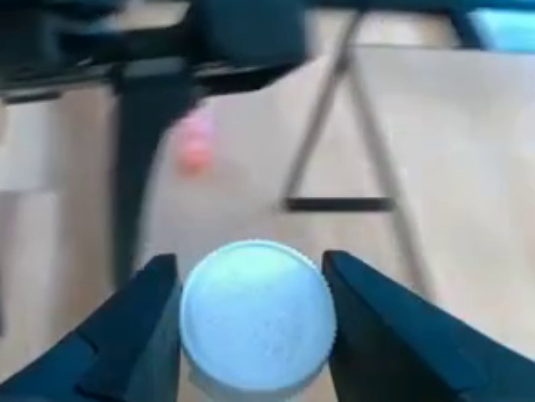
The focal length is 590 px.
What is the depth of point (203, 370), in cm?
8.8
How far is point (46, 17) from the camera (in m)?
0.17
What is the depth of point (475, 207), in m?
0.26
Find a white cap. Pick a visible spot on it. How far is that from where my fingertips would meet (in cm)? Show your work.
Where the fingertips would meet: at (257, 276), depth ≈ 10.9 cm
White cap: at (254, 302), depth ≈ 9.3 cm
Ahead = object depth - fingertip depth = 9.3 - 10.9 = -1.6 cm
Right of the fingertips ≈ -0.2 cm
Down from the fingertips ≈ 0.1 cm
Total distance = sqrt(ahead^2 + right^2 + down^2) = sqrt((-1.6)^2 + (-0.2)^2 + 0.1^2) = 1.6 cm
